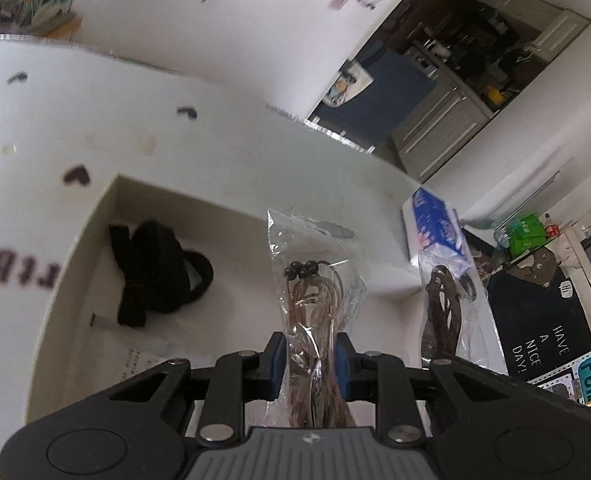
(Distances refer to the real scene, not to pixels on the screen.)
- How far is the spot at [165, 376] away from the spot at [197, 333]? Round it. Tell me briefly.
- 14 cm or so.
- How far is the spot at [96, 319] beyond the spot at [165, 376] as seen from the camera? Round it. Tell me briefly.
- By about 10 cm.
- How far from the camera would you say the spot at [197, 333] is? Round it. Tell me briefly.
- 22 cm or so.
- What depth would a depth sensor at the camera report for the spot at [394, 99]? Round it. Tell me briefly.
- Close to 128 cm.
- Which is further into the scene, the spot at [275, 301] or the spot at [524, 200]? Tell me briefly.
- the spot at [524, 200]
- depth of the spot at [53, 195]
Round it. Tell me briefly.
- Approximately 21 cm.
